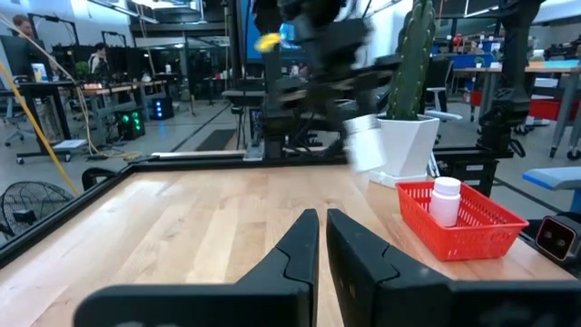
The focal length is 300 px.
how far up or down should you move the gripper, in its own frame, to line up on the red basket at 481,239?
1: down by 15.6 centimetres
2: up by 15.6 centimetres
1
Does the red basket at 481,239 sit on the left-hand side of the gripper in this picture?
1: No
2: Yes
1
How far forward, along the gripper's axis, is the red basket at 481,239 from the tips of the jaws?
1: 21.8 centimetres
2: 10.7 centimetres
1
